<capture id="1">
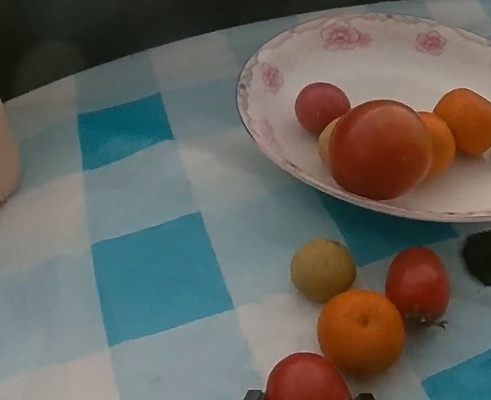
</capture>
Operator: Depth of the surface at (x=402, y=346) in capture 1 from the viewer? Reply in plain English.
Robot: Depth: 15.6 cm.
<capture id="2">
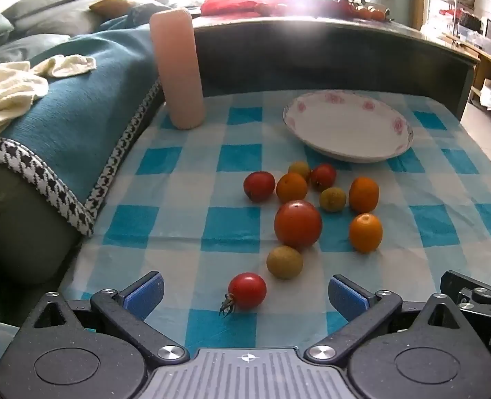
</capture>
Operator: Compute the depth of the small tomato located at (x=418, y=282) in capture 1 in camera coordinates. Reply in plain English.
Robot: Approximately 16.7 cm.
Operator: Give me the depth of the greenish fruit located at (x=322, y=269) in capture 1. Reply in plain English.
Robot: That's 18.0 cm.
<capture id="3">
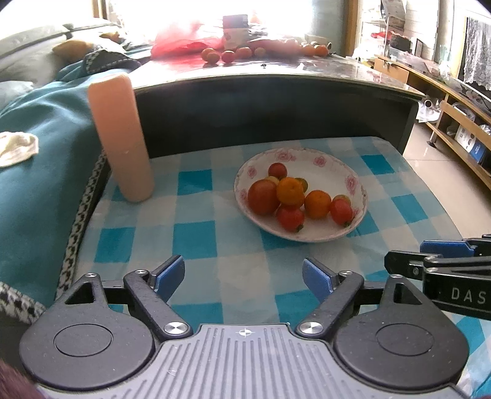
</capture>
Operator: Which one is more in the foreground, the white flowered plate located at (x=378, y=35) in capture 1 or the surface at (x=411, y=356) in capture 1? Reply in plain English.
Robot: The surface at (x=411, y=356) in capture 1, it seems.
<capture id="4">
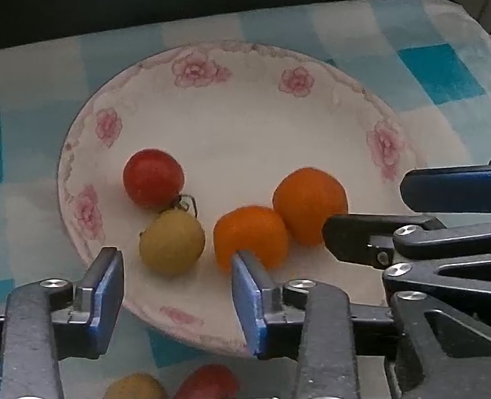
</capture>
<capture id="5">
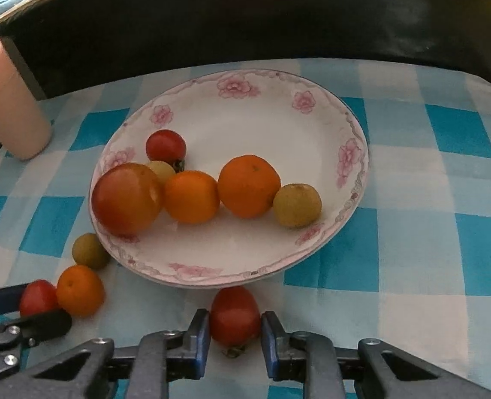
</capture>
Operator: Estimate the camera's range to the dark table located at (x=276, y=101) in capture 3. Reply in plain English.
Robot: Approximately 35.0 cm.
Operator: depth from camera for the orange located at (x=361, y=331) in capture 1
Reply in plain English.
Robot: The orange located at (x=361, y=331) in capture 1 sits about 15.3 cm away.
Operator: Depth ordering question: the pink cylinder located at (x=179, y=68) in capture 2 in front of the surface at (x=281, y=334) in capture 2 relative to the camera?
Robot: No
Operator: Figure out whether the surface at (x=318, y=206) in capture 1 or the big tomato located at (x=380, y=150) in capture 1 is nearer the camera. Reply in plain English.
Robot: Pretty sure it's the big tomato located at (x=380, y=150) in capture 1.
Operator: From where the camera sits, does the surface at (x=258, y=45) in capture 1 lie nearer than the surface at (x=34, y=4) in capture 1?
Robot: No
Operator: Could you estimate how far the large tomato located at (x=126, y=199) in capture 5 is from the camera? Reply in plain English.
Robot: The large tomato located at (x=126, y=199) in capture 5 sits about 16.1 cm away.
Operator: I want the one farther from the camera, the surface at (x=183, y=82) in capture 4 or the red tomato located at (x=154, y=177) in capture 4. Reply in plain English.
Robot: The surface at (x=183, y=82) in capture 4 is farther.
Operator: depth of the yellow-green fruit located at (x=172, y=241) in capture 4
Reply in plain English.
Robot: Somewhere near 21.1 cm.
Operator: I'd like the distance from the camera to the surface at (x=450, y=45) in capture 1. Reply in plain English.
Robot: It's 28.1 cm away.
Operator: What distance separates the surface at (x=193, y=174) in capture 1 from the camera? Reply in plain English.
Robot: Maybe 24.6 cm.
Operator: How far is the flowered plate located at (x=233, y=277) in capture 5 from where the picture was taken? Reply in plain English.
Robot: Around 13.8 cm.
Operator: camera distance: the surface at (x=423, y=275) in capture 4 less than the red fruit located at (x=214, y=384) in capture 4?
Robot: Yes
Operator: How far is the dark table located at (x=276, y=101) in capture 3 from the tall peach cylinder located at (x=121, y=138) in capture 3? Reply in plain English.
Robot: About 24.6 cm apart.
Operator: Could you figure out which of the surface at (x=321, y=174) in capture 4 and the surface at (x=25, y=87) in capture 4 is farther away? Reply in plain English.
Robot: The surface at (x=25, y=87) in capture 4 lies farther out.
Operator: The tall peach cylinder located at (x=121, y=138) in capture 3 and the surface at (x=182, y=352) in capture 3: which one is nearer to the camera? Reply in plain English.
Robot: That's the surface at (x=182, y=352) in capture 3.
